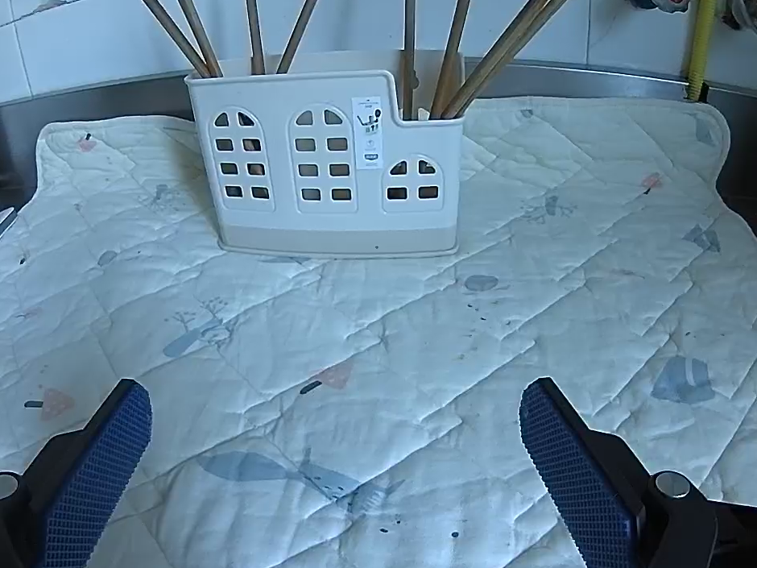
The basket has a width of 18.6 centimeters.
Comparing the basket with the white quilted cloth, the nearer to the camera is the white quilted cloth.
